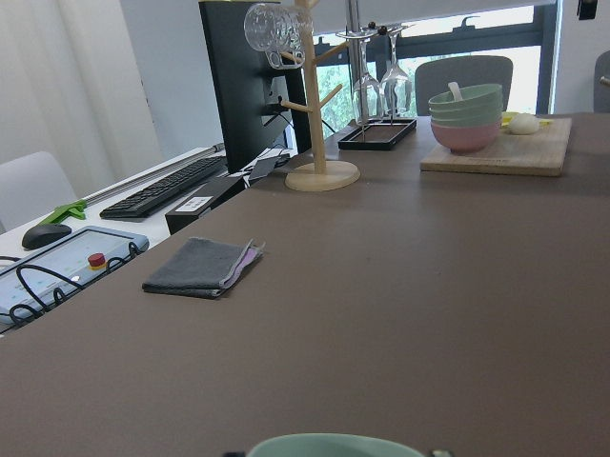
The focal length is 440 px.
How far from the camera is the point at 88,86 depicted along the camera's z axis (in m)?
2.183

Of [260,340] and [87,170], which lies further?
[87,170]

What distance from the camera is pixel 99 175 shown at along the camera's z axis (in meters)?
2.329

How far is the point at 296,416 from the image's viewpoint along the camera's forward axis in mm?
362

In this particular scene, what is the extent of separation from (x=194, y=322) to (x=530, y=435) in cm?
34.3

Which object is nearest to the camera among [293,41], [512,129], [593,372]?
[593,372]

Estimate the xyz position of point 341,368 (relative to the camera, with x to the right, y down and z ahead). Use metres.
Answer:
(0.033, 0.125, 0.403)

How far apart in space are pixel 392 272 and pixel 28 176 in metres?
1.683

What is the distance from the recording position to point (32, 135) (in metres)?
2.213

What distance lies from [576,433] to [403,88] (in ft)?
3.171

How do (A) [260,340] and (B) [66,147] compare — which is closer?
(A) [260,340]

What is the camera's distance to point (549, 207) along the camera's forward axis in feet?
2.086

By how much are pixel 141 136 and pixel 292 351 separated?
2.023 metres

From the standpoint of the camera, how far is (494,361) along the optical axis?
38.6cm

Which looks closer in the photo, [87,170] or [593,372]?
[593,372]

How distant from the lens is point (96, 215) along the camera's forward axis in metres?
1.139

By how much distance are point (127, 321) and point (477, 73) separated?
192.0 cm

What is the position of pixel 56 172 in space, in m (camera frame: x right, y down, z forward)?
(-1.015, -0.239, 1.806)

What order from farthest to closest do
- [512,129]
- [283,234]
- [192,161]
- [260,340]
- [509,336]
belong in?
1. [192,161]
2. [512,129]
3. [283,234]
4. [260,340]
5. [509,336]

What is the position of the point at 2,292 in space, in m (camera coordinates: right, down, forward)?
(-0.530, 0.108, 0.772)

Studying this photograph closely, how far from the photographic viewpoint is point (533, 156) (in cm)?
79.3

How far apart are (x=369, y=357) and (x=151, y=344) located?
234mm

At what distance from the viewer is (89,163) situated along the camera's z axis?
2.280 metres
